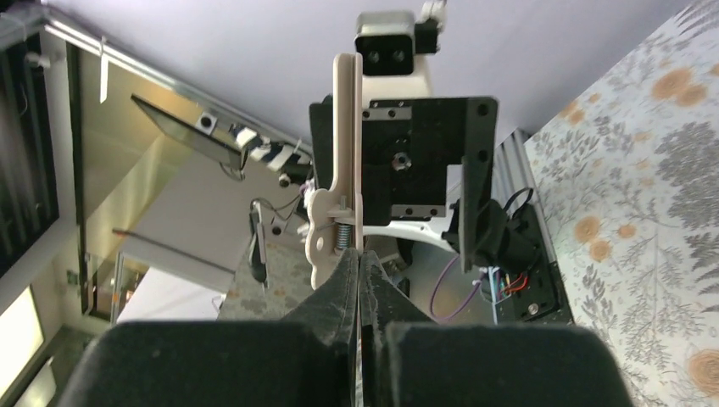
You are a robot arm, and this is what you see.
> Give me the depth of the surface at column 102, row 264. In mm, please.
Estimated at 4244 mm.
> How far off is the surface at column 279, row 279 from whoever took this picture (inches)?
Estimated at 92.4 in.
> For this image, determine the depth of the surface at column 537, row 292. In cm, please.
Roughly 52.3 cm.
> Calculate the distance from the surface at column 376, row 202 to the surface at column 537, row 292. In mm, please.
About 354 mm, straight-line.
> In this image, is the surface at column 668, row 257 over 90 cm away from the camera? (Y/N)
N
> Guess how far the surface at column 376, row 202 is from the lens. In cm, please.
29.5 cm, roughly.
